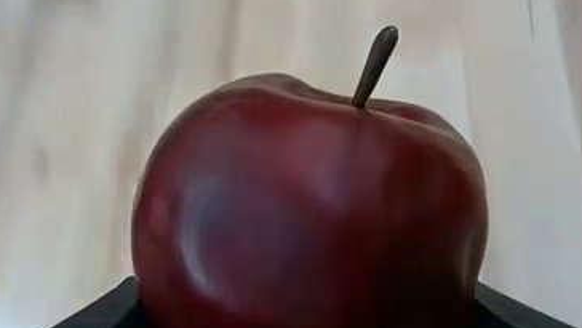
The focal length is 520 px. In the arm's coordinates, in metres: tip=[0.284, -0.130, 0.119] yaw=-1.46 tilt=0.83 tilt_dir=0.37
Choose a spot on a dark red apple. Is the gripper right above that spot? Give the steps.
Dark red apple: pixel (310, 258)
Going straight down, the gripper lands at: (300, 298)
Offset right in the image ≈ 0.009 m
Offset up in the image ≈ -0.005 m (measured in the arm's xy plane; from this camera angle, the point appears above the landing spot)
Image right, in the arm's axes = (cos(yaw), sin(yaw)) = (cos(-1.46), sin(-1.46)) = (0.111, -0.994)
Image up, in the arm's axes = (-sin(yaw), cos(yaw)) = (0.994, 0.111)
Move = offset right · image right + offset up · image up = 0.009 · (0.111, -0.994) + (-0.005) · (0.994, 0.111) = (-0.004, -0.010) m
New position = tip + move = (0.284, -0.130) + (-0.004, -0.010) = (0.280, -0.140) m
Distance to move = √((-0.004)² + (-0.010)²) = 0.011 m
Lined up (within 0.02 m)? 0.011 < 0.02, so yes
